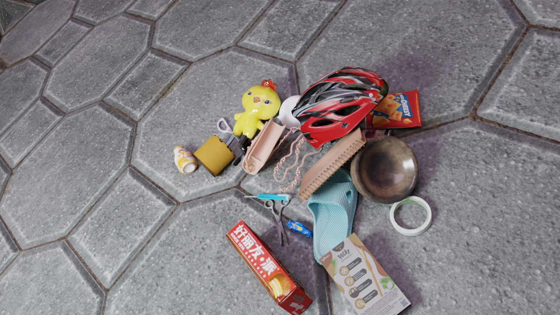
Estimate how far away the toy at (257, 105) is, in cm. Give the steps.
Edge pixels: (276, 86), (232, 131)
Real span ~ 19.8 cm
Span in the image = sqrt((276 - 232)**2 + (131 - 86)**2) = 63 px
Focal length ~ 400 px
Distance = focal length * real span / span in the image = 400 * 19.8 / 63 = 125.7 cm
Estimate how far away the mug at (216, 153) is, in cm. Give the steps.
Edge pixels: (203, 144), (225, 167)
Real span ~ 9.9 cm
Span in the image = sqrt((225 - 203)**2 + (167 - 144)**2) = 32 px
Distance = focal length * real span / span in the image = 400 * 9.9 / 32 = 123.8 cm
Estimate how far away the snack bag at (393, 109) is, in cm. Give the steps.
Edge pixels: (365, 119), (420, 113)
Real span ~ 15.3 cm
Span in the image = sqrt((420 - 365)**2 + (119 - 113)**2) = 55 px
Distance = focal length * real span / span in the image = 400 * 15.3 / 55 = 111.3 cm
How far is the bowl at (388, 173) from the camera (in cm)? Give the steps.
Edge pixels: (384, 135), (384, 204)
Real span ~ 16.6 cm
Span in the image = 204 - 135 = 69 px
Distance = focal length * real span / span in the image = 400 * 16.6 / 69 = 96.2 cm
